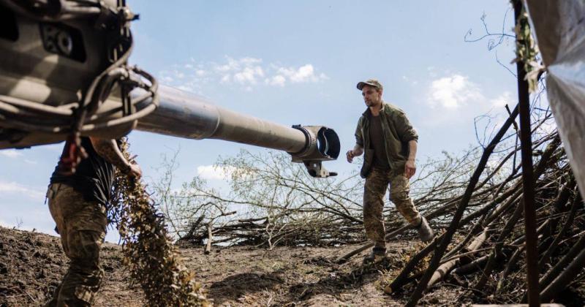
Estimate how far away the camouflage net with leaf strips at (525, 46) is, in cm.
197.4
